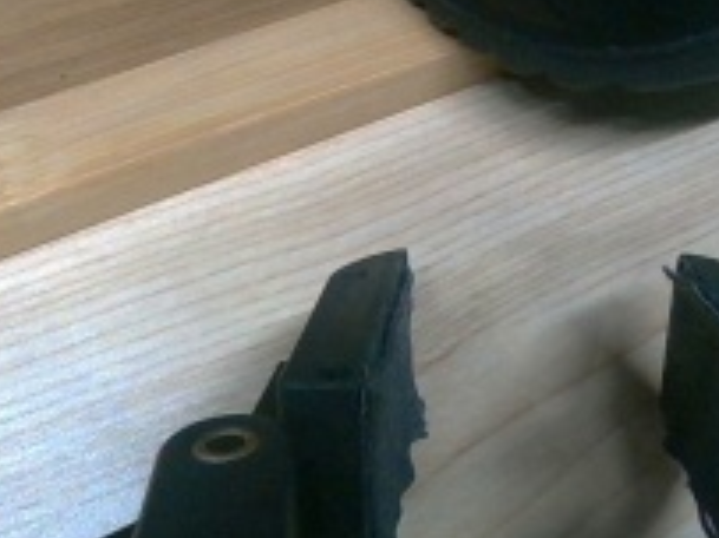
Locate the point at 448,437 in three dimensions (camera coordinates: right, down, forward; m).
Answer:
(0.012, 0.023, 0.106)

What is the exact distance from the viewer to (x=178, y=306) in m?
0.122

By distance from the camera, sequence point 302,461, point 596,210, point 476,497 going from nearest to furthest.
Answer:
1. point 302,461
2. point 476,497
3. point 596,210

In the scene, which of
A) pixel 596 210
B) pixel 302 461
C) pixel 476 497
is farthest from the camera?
pixel 596 210

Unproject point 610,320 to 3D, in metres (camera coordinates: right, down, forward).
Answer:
(0.038, 0.008, 0.112)

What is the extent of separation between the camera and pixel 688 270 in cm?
8.4

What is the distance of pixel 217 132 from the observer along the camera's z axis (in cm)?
12.6

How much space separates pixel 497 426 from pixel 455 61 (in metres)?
0.064

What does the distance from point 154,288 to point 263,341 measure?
0.020 m

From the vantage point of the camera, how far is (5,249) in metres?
0.127

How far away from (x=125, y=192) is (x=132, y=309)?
0.063 ft

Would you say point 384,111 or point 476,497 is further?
point 384,111

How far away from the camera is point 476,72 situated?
0.136 m

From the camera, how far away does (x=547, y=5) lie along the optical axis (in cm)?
10.7

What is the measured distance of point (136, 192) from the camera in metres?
0.129

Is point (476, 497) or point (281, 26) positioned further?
point (281, 26)

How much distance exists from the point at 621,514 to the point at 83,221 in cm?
9.3

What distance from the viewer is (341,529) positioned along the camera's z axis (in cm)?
7.2

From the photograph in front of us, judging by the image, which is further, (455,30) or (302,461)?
(455,30)

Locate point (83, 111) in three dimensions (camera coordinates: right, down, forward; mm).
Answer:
(-43, -25, 130)

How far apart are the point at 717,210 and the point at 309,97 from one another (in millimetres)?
69

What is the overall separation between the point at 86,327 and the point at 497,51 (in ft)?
0.247

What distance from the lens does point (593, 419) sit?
0.341ft
